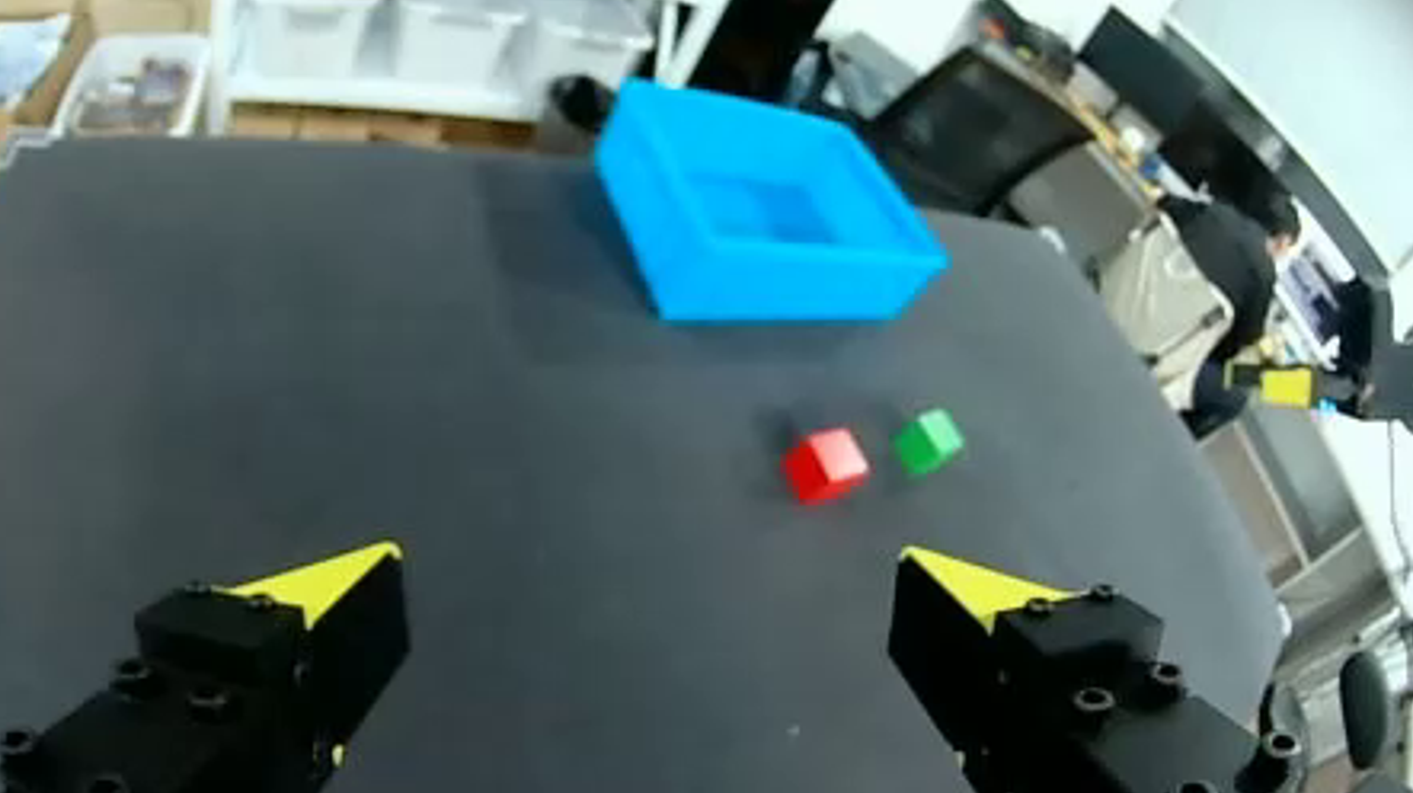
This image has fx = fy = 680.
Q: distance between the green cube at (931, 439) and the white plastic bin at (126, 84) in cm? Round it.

163 cm

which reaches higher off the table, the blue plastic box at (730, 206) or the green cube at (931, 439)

the blue plastic box

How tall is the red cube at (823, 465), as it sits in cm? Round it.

3 cm

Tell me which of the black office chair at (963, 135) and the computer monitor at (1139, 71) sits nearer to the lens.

the black office chair

